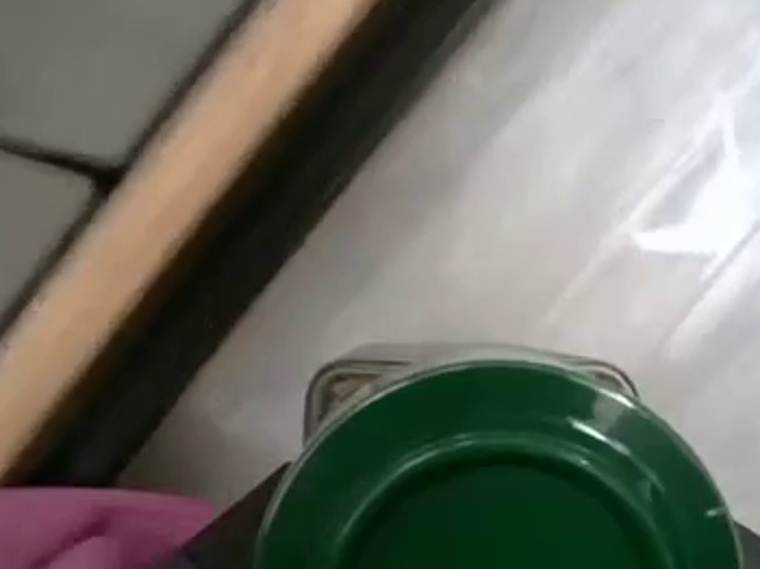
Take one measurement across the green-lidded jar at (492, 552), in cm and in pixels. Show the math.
True span ≈ 4.7 cm
Edge pixels: (255, 552), (741, 552)
Span in the image = 741 − 255 = 486 px
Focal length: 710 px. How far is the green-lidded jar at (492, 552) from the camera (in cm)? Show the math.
Depth = focal length × true span ÷ span in the image = 710 × 4.7 ÷ 486 = 6.9 cm
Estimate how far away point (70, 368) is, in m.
0.17
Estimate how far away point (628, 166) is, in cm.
17.7
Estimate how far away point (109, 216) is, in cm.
17.7
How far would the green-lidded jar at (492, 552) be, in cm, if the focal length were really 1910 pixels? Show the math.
Depth = focal length × true span ÷ span in the image = 1910 × 4.7 ÷ 486 = 18.5 cm
